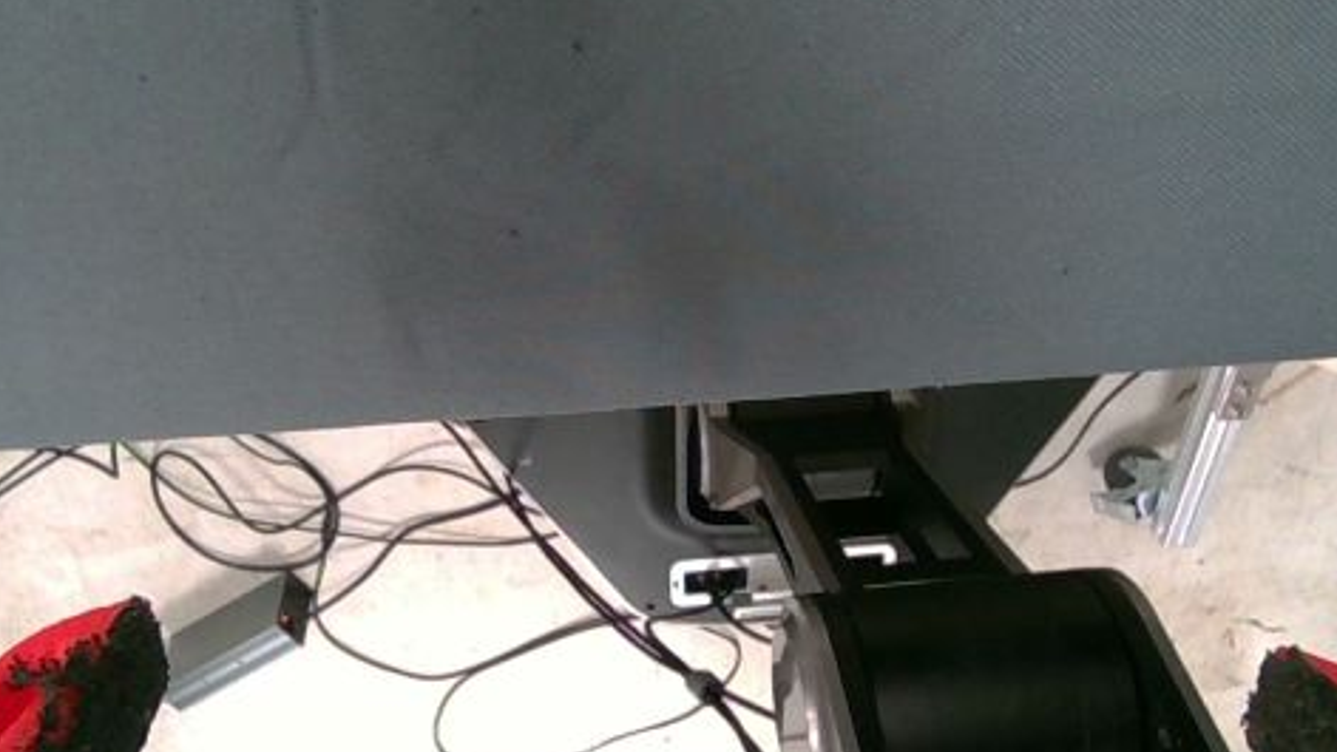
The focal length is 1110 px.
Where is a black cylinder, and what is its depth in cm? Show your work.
Location: (1003, 673)
Edges: (879, 712), (1133, 687)
Apparent size = √((1133 − 879)² + (712 − 687)²) = 255 px
Real size ≈ 11.8 cm
Depth = focal length × real size / apparent size = 1110 × 11.8 / 255 = 51.4 cm
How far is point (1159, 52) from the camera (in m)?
0.201
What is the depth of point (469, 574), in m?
1.397
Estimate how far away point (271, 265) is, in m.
0.208
